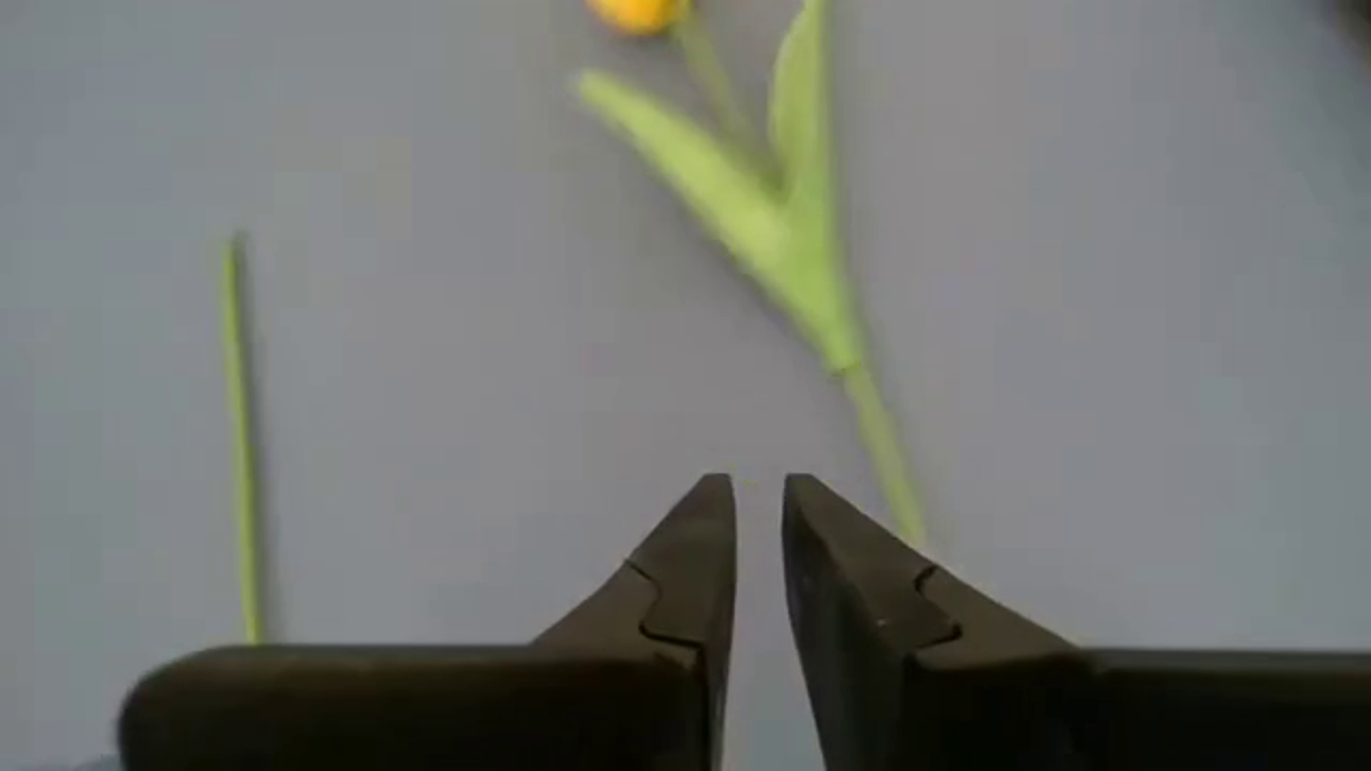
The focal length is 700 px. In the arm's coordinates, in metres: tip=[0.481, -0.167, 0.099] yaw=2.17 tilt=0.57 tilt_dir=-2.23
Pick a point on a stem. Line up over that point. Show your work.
Stem: pixel (860, 384)
Where the gripper would land: (796, 508)
Offset right in the picture ≈ 0.019 m
Offset up in the picture ≈ 0.035 m
Picture right, in the arm's axes = (cos(yaw), sin(yaw)) = (cos(2.17), sin(2.17)) = (-0.564, 0.826)
Picture up, in the arm's axes = (-sin(yaw), cos(yaw)) = (-0.826, -0.564)
Move = offset right · picture right + offset up · picture up = 0.019 · (-0.564, 0.826) + 0.035 · (-0.826, -0.564) = (-0.040, -0.004) m
Goal = tip + move = (0.481, -0.167) + (-0.040, -0.004) = (0.441, -0.171) m
Length of the move = √((-0.040)² + (-0.004)²) = 0.040 m
Lined up to begin with (within 0.02 m)? 0.040 ≥ 0.02, so no
